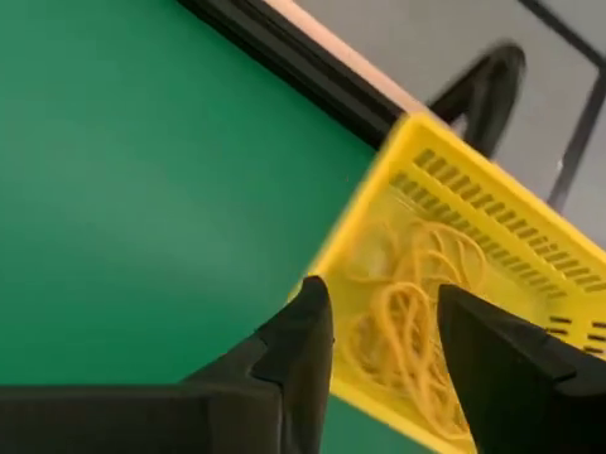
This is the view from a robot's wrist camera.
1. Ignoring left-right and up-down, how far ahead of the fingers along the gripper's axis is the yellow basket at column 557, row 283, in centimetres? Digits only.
9.8
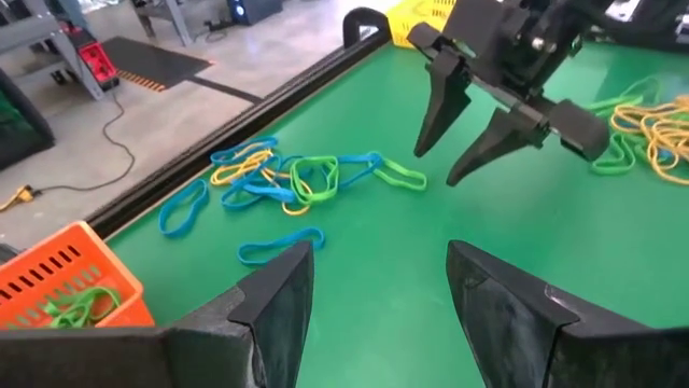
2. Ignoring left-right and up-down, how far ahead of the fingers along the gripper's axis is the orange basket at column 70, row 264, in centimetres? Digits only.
15.1
